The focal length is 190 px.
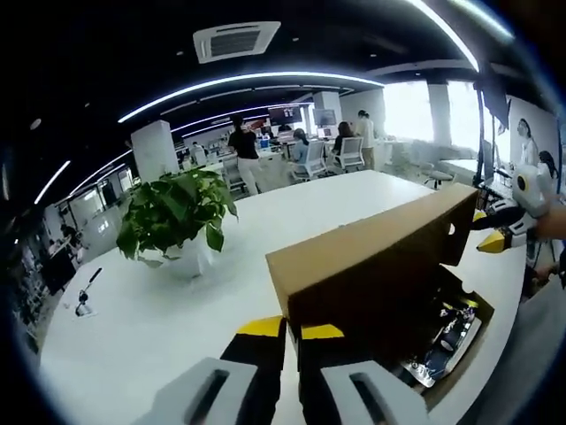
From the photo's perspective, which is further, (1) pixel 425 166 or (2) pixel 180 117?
(2) pixel 180 117

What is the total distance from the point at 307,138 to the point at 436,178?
82.00 inches

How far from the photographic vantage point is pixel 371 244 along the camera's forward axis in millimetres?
107

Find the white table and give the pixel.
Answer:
(132, 310)

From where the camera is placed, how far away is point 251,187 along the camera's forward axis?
2.80 metres

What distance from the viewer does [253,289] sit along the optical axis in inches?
16.65

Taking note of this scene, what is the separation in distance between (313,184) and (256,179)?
1.91 metres

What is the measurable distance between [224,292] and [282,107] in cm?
322.0

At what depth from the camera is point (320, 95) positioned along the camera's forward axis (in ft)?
15.16

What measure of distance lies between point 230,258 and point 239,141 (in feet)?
7.60

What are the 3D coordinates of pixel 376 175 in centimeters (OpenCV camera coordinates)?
(54.6, -35.6, 107.8)

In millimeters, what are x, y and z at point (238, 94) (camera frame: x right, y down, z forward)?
(-1476, -3786, 3993)

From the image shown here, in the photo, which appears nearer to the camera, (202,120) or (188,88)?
(188,88)

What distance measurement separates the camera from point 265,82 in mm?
3579

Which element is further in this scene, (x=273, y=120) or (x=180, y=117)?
(x=180, y=117)

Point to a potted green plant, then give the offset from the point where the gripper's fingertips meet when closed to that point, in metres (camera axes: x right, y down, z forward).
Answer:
(178, 217), offset (-0.226, -0.078, 0.202)

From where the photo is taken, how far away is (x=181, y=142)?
4906 mm

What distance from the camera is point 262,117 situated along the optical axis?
203.15 inches

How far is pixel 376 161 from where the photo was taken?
358.5 cm
